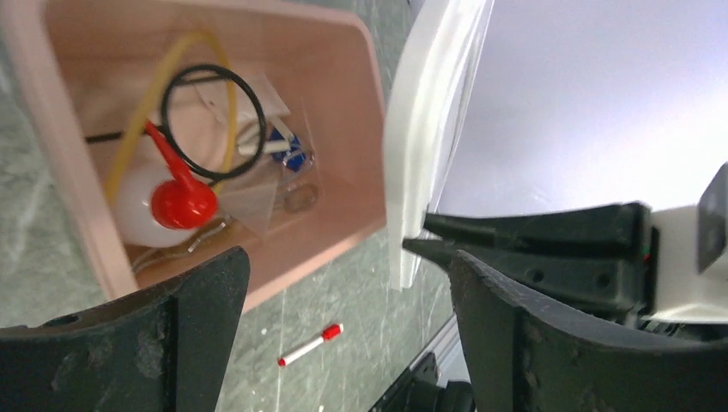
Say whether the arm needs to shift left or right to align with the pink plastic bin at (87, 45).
Left.

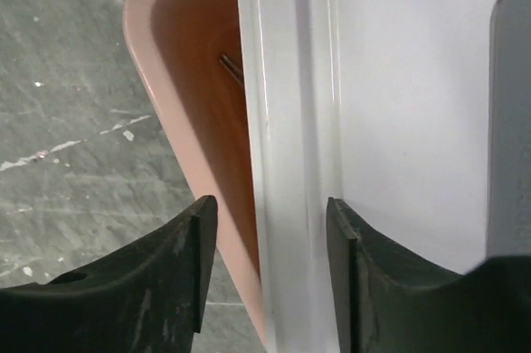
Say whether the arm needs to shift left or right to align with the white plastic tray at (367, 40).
Right.

